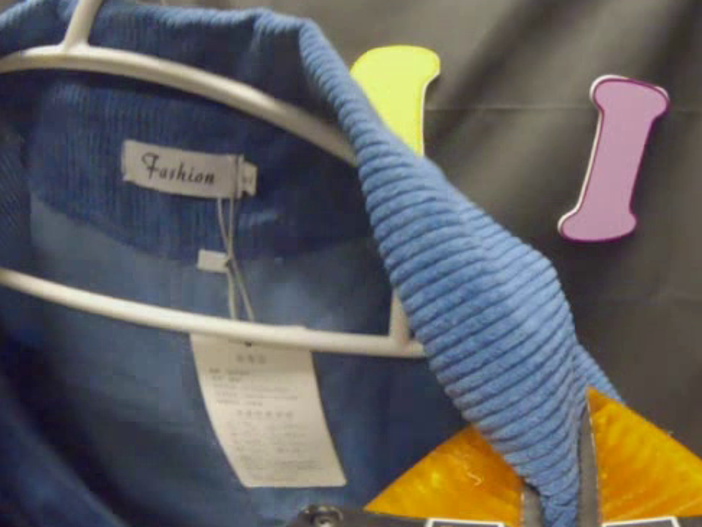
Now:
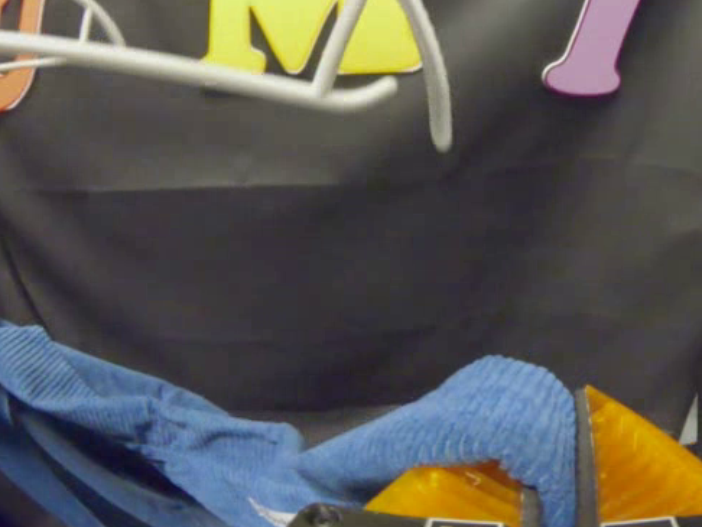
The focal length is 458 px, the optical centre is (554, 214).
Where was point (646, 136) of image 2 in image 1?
[668, 272]
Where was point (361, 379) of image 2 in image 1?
hidden
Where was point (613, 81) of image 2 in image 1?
[629, 223]
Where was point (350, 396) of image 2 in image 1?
hidden
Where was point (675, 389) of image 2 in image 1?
out of view
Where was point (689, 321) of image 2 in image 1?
out of view
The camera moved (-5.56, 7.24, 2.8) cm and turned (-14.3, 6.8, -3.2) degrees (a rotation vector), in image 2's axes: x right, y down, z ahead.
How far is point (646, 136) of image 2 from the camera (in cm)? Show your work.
In image 1: (668, 272)
Lens distortion: too large to triangulate
Depth ≈ 73.7 cm
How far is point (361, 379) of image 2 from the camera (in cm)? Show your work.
In image 1: hidden, so can't triangulate
Depth ≈ 85.2 cm
